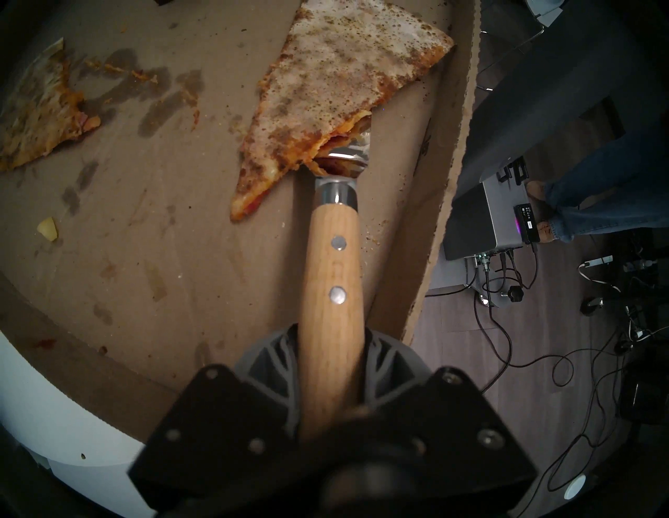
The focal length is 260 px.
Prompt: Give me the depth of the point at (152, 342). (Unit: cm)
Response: about 13.6 cm

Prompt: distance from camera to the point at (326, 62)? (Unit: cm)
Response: about 15.6 cm

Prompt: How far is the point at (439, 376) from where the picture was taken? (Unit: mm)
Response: about 77 mm

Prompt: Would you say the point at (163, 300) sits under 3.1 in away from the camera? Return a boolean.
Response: false

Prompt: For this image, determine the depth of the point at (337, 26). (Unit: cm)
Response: about 16.3 cm

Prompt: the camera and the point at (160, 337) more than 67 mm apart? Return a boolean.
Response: true

